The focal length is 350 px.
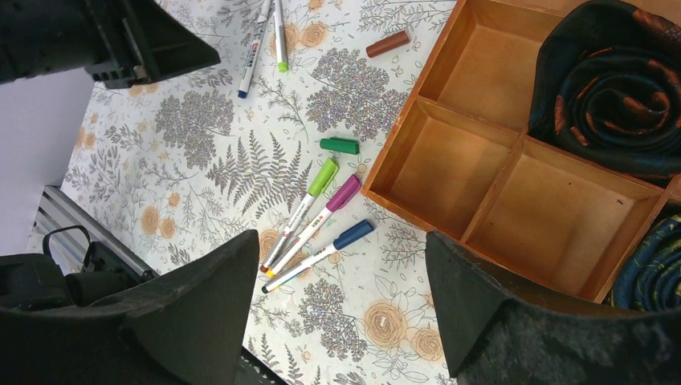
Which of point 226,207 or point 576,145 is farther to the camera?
point 226,207

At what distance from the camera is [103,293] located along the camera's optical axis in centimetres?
43.9

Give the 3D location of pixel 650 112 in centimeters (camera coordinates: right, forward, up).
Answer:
(17.9, 20.1, 4.9)

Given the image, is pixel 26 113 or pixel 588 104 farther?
pixel 26 113

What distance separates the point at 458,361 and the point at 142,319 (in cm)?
8.8

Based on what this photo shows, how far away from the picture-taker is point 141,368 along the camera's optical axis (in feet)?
0.212

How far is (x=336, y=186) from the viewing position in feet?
1.152

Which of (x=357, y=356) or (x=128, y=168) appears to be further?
(x=128, y=168)

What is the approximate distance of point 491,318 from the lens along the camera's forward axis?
0.269ft

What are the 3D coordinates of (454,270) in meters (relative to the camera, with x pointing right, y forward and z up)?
(0.035, 0.110, -0.023)

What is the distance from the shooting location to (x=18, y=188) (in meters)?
0.599

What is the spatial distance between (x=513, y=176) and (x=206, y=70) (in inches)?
15.60

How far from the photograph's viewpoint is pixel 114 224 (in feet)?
1.706

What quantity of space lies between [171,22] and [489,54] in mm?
273

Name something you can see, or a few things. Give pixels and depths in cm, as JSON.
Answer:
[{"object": "dark red cap", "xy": [388, 42], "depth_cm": 33.1}, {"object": "loose dark green cap", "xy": [338, 145], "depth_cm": 34.4}]

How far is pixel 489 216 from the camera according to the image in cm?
28.0

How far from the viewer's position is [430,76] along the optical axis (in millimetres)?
272

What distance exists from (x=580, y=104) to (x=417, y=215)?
127 mm
